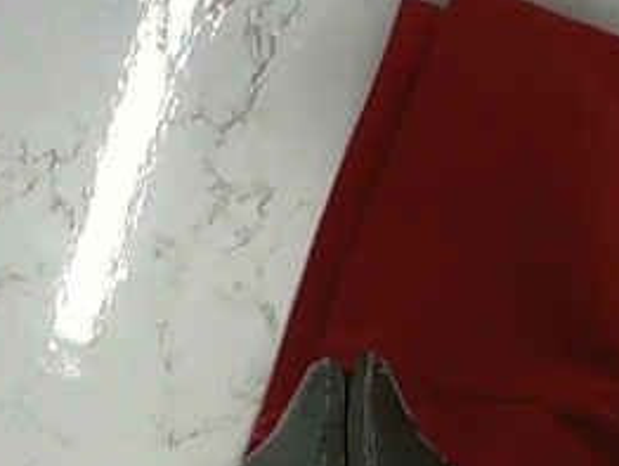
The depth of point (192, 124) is 9.6 inches.
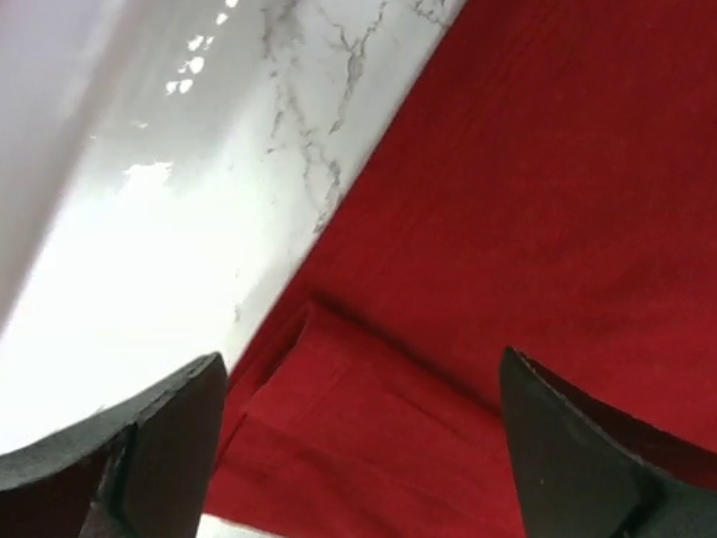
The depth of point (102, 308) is 7.7 inches.
